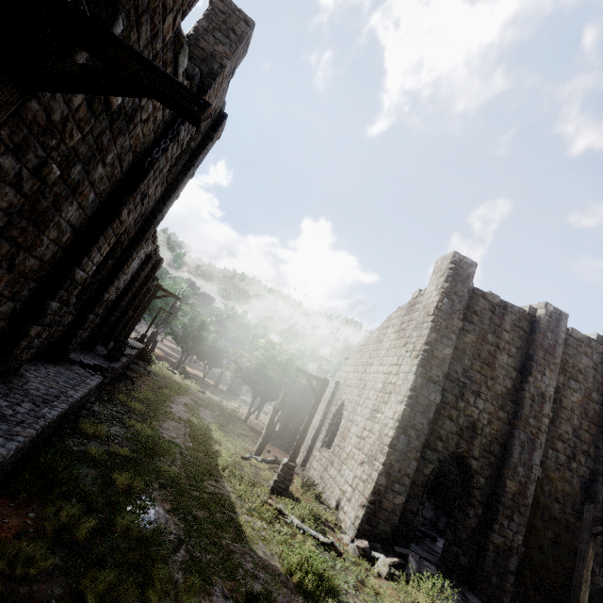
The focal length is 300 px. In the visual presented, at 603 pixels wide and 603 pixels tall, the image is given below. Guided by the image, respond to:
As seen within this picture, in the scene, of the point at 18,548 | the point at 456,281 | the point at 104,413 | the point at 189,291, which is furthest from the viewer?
the point at 189,291

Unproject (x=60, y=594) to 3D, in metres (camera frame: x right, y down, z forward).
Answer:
(-3.08, 3.76, 3.86)

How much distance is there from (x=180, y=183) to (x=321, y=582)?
14.4 meters

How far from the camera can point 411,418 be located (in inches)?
461

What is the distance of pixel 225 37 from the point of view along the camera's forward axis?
982 centimetres

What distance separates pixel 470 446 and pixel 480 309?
5.87 m

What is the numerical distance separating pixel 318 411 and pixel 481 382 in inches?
445

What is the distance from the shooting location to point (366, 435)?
45.7 ft

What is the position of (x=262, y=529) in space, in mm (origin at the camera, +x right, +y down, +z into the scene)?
(-1019, 5953, 7855)

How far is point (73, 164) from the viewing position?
222 inches

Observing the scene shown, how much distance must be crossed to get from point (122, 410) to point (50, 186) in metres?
10.8

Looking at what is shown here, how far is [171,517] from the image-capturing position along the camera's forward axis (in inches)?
259

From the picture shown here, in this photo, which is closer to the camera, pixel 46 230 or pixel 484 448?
pixel 46 230

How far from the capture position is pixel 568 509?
41.0 feet

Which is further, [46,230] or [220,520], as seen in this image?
[220,520]

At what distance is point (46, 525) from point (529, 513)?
1539cm

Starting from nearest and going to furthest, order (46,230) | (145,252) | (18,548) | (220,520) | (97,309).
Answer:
(18,548), (46,230), (220,520), (97,309), (145,252)

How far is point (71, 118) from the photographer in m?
4.39

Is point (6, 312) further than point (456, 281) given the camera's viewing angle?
No

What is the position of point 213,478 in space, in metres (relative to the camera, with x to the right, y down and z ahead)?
(-2.97, 5.96, 10.17)

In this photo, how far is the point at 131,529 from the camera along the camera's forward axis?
5.64m

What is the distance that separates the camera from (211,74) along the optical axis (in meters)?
9.48

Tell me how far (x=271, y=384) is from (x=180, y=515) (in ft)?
63.2
